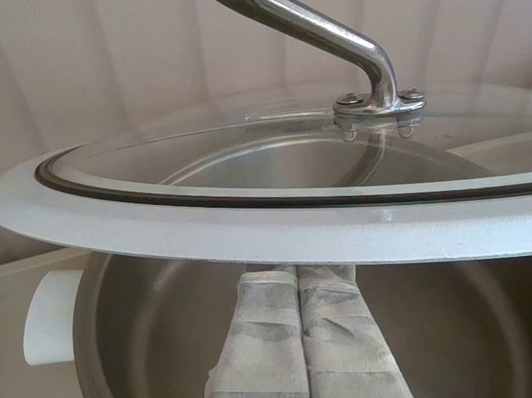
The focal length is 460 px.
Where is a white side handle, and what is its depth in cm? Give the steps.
Position in the image: (50, 313)
Opposite edges: (46, 364), (56, 271)
Size in the image = √((56 − 46)² + (364 − 271)²) = 94 px
Real size ≈ 6.6 cm
Depth = focal length × real size / size in the image = 460 × 6.6 / 94 = 32.3 cm
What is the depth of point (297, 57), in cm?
44.0
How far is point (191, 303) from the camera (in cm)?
39.1
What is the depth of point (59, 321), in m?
0.300
